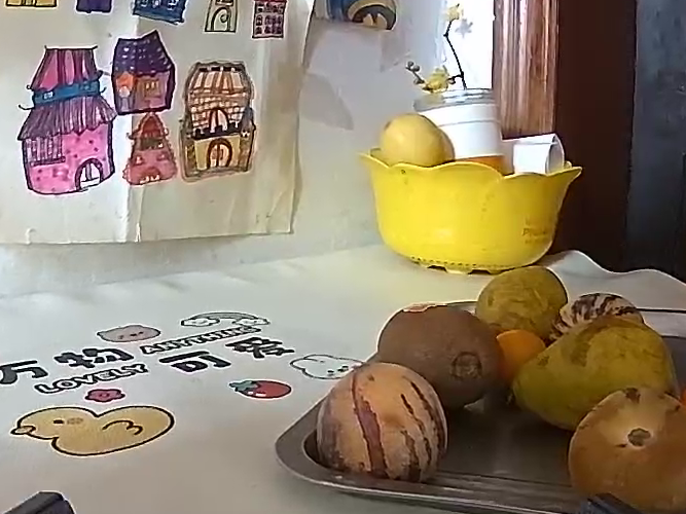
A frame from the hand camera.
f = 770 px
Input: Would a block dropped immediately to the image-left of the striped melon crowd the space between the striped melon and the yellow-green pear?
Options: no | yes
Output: no
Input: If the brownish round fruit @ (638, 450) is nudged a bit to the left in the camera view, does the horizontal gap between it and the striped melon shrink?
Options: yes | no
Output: yes
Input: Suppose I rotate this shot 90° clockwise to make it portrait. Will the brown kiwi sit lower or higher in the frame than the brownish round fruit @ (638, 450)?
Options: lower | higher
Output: higher
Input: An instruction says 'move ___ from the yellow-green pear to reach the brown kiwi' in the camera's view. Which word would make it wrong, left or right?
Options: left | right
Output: right
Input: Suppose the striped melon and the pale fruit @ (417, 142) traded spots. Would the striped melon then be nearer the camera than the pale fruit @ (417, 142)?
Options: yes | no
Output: no
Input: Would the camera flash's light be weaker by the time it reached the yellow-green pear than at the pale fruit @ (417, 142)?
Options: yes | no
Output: no
